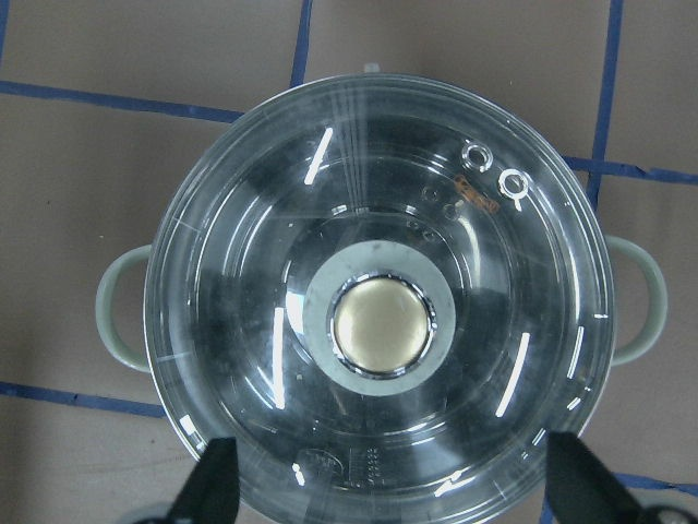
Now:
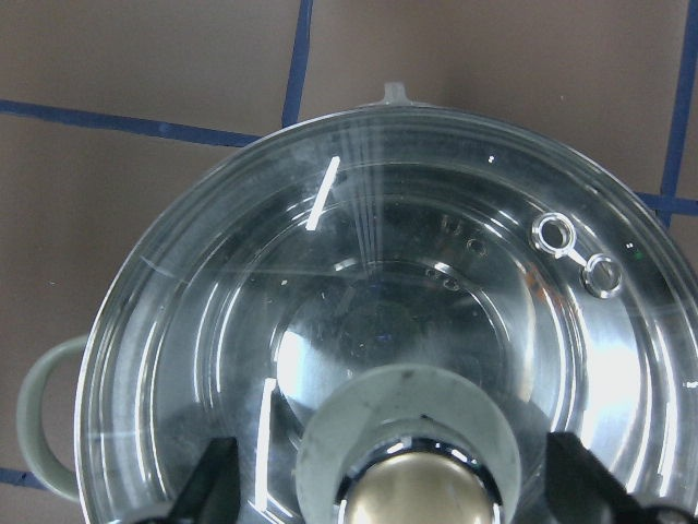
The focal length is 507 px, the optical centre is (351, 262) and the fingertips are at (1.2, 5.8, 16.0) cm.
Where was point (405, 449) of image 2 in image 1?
[374, 277]
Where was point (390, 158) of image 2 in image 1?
[365, 110]
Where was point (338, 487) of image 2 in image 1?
[330, 312]
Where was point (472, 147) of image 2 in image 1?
[425, 103]
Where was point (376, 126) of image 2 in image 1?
[357, 87]
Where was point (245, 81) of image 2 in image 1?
[258, 71]
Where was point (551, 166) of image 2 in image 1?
[479, 113]
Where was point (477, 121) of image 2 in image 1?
[427, 83]
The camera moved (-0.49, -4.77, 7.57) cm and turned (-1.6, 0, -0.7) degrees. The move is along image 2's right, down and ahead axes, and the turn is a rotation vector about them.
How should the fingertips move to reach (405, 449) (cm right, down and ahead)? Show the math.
In image 1: (374, 277)
Lens distortion: small
Corrected for the turn = (374, 277) rotated by (1.6, 0, 0.7) degrees = (374, 263)
Parallax in y = 263 - 449 = -186 px
Pixels from centre = 263 - 262 = 1 px
Depth = (focal length · move down - pixels from centre · move ahead) / parallax = (507 · (-4.77) - 1 · 7.57) / (-186) = (-2418.39 - 7.57) / (-186) = -2425.96 / (-186) = 13.0 cm
Right of the camera = (x - centre x) · depth / focal length = (405 - 351) · 13.0 / 507 = 1.4 cm
Down from the camera = (y - centre y) · depth / focal length = (449 - 262) · 13.0 / 507 = 4.8 cm
Offset = (right, down, depth) - fingertips = (1.4, 4.8, 13.0) - (1.2, 5.8, 16.0) = (0.2, -1.0, -3.0) cm
Between the fingers? maybe
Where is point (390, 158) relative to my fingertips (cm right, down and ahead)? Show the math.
In image 1: (365, 110)
Lens distortion: small
Corrected for the turn = (365, 110) rotated by (1.6, 0, 0.7) degrees = (367, 95)
Parallax in y = 95 - 158 = -63 px
Pixels from centre = 95 - 262 = -167 px
Depth = (focal length · move down - pixels from centre · move ahead) / parallax = (507 · (-4.77) - (-167) · 7.57) / (-63) = (-2418.39 - (-1264.19)) / (-63) = -1154.2 / (-63) = 18.3 cm
Right of the camera = (x - centre x) · depth / focal length = (390 - 351) · 18.3 / 507 = 1.4 cm
Down from the camera = (y - centre y) · depth / focal length = (158 - 262) · 18.3 / 507 = -3.8 cm
Offset = (right, down, depth) - fingertips = (1.4, -3.8, 18.3) - (1.2, 5.8, 16.0) = (0.2, -9.6, 2.3) cm
Between the fingers? no
